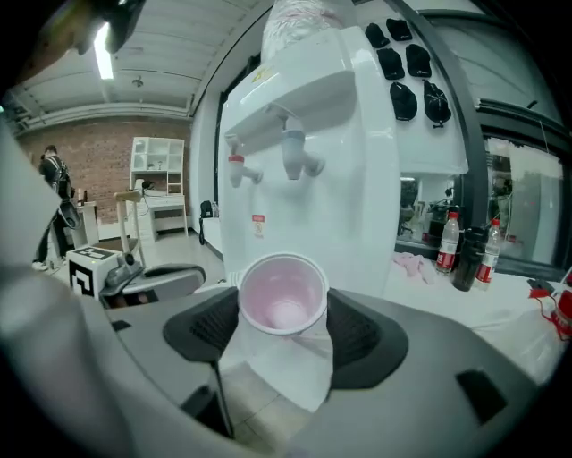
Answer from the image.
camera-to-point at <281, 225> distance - 0.20 m
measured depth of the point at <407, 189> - 0.54 m
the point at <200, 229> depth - 1.72 m
